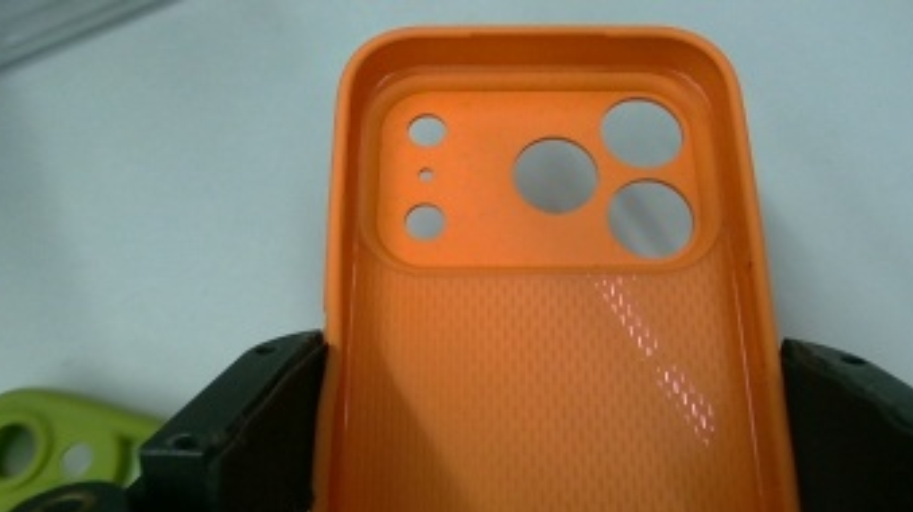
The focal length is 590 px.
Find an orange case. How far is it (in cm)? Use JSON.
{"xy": [556, 507], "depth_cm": 8.5}
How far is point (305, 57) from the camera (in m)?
0.17
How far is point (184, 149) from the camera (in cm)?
16.6
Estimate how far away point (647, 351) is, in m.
0.09
